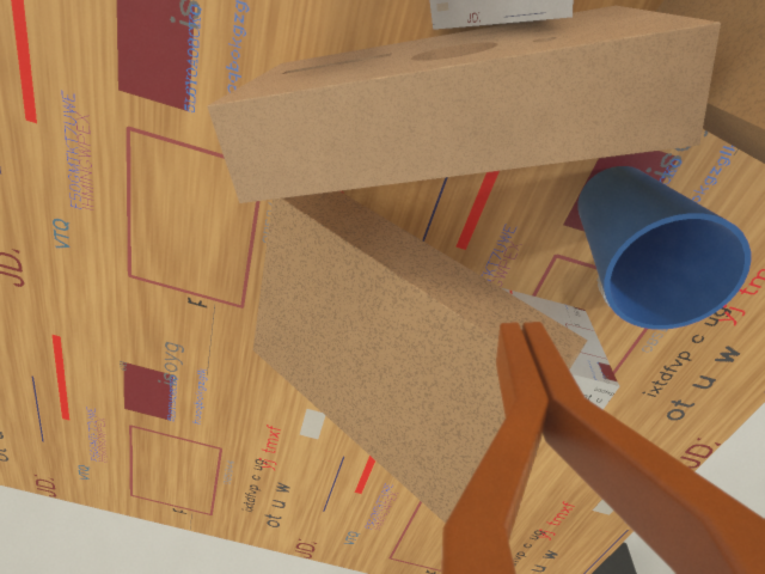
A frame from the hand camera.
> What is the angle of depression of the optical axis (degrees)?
57 deg.
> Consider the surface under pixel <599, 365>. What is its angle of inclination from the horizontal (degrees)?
90 deg.
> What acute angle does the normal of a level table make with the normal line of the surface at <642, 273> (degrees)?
84 deg.
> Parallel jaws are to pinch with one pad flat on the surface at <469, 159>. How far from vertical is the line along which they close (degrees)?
0 deg.
